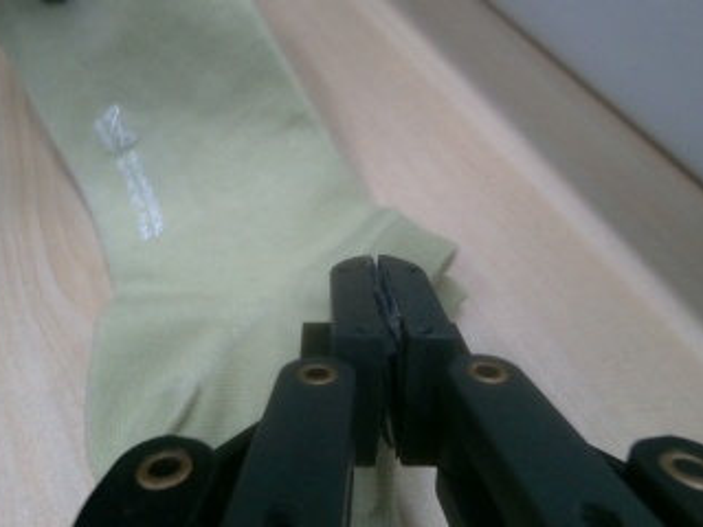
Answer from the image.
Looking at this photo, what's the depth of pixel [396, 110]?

about 6.7 inches

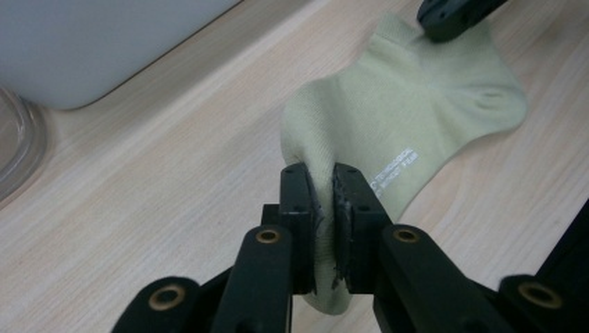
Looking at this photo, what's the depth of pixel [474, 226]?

about 6.1 inches

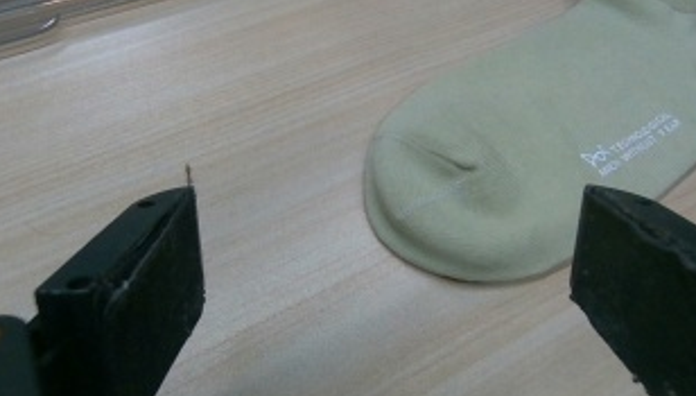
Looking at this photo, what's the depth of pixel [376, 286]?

about 5.6 inches

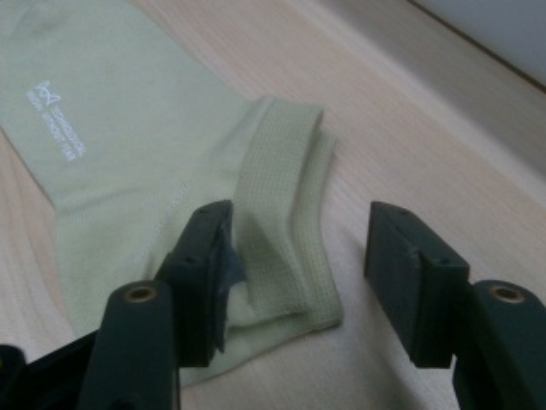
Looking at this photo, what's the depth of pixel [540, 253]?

about 4.5 inches

